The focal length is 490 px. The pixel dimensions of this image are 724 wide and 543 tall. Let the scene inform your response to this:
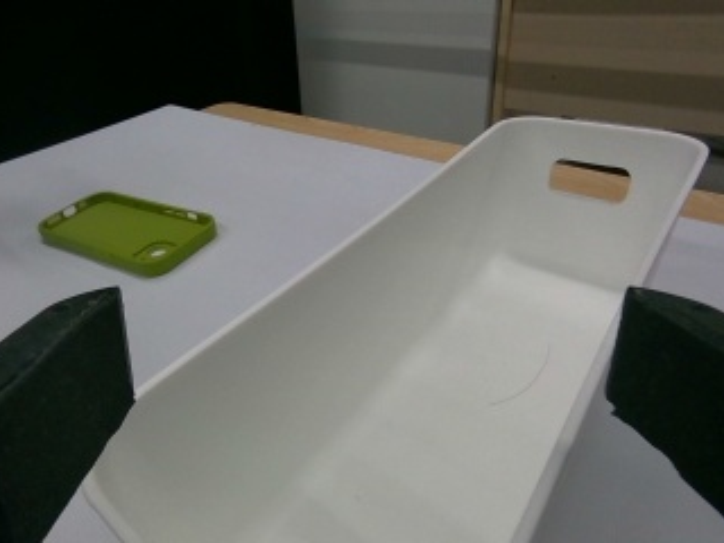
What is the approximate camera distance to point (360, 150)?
51.2 centimetres

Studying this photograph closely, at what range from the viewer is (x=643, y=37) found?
4.103 ft

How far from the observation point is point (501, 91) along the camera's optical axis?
59.34 inches

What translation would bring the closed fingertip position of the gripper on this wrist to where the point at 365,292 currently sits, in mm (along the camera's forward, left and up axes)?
(95, -1, -3)

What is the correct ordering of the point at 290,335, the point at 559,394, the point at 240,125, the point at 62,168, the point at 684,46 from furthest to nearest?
1. the point at 684,46
2. the point at 240,125
3. the point at 62,168
4. the point at 559,394
5. the point at 290,335

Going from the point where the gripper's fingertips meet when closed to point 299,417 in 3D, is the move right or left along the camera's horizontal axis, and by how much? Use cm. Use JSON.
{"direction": "left", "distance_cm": 2.5}

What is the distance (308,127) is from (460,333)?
0.444 metres

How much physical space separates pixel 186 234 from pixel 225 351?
0.849 feet

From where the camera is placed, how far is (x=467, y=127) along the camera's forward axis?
5.269 ft

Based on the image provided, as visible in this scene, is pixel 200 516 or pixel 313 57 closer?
pixel 200 516

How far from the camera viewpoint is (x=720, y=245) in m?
0.335

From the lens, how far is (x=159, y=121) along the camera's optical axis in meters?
0.658

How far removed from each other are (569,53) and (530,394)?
1382mm

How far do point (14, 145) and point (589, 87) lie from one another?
1427 mm

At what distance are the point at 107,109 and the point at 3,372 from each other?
1.286 metres

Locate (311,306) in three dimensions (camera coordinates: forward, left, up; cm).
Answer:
(17.9, 1.9, -1.3)

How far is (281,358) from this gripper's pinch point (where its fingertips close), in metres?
0.072

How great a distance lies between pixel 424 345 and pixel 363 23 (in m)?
1.618

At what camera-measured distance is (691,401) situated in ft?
0.249

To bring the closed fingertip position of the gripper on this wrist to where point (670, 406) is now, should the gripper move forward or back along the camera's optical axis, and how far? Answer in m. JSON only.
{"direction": "back", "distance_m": 0.034}

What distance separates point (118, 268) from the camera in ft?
1.156

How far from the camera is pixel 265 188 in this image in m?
0.452

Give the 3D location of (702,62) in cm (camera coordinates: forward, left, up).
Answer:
(120.7, -79.1, 48.9)

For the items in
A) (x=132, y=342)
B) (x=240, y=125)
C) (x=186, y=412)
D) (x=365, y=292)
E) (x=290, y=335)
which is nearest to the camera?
(x=186, y=412)

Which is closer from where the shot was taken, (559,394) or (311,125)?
(559,394)

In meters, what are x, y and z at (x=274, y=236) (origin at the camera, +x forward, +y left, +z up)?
(0.378, 0.068, 0.027)

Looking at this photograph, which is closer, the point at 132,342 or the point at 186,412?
the point at 186,412
